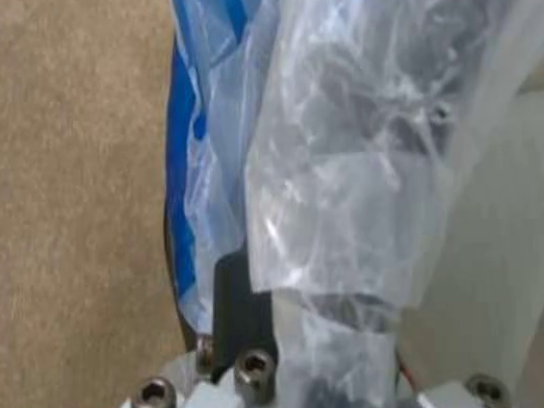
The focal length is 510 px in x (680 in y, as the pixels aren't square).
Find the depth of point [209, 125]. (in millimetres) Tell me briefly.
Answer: Point [209, 125] has a depth from the camera of 154 millimetres.
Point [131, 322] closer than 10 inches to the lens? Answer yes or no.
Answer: no
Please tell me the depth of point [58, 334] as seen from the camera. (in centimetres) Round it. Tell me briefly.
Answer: Point [58, 334] appears at a camera distance of 44 centimetres.
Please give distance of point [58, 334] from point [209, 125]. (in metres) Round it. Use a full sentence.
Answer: Point [209, 125] lies at a distance from point [58, 334] of about 0.35 metres.
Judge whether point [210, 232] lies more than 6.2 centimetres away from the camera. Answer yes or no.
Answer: yes
